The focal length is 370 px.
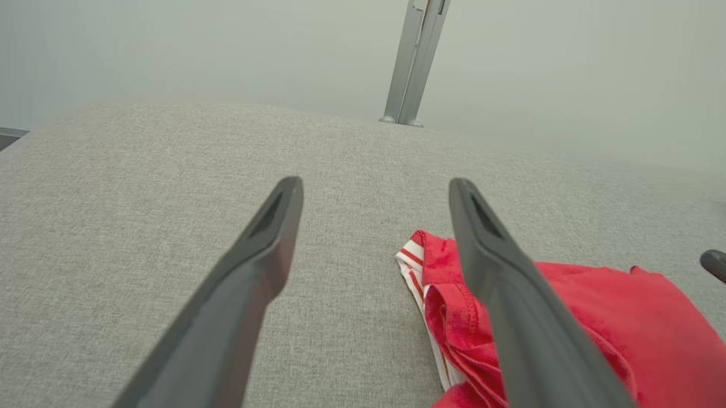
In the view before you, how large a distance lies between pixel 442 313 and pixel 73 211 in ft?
0.890

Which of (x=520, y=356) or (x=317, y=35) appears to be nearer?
(x=520, y=356)

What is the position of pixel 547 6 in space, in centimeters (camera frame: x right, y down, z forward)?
(35.4, -37.8, 65.8)

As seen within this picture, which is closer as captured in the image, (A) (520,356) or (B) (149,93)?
(A) (520,356)

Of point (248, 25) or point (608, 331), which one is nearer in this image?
point (608, 331)

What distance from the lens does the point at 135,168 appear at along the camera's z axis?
0.317 metres

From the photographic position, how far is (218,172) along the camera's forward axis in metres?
0.326

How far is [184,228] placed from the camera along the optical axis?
27.1 centimetres

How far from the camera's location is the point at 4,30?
656mm

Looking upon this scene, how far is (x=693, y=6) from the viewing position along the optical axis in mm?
659

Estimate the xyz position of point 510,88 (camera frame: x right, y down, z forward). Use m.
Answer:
(0.316, -0.247, 0.760)

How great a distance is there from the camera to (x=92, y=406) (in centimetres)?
18.2

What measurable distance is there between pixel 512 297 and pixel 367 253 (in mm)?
212

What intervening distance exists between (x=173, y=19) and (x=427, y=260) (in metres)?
0.689

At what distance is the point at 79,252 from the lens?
243 millimetres

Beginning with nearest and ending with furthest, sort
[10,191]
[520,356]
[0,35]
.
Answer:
[520,356] → [10,191] → [0,35]

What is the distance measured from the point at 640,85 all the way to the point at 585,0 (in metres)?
0.249

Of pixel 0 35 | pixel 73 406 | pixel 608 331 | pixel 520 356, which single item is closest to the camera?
pixel 520 356

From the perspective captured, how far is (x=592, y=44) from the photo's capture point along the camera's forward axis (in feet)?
2.308

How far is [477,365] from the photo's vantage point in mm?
189

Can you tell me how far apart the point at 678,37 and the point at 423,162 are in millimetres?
719

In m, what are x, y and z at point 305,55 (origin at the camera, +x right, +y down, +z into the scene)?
(-0.115, -0.297, 0.707)

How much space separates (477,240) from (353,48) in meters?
0.696
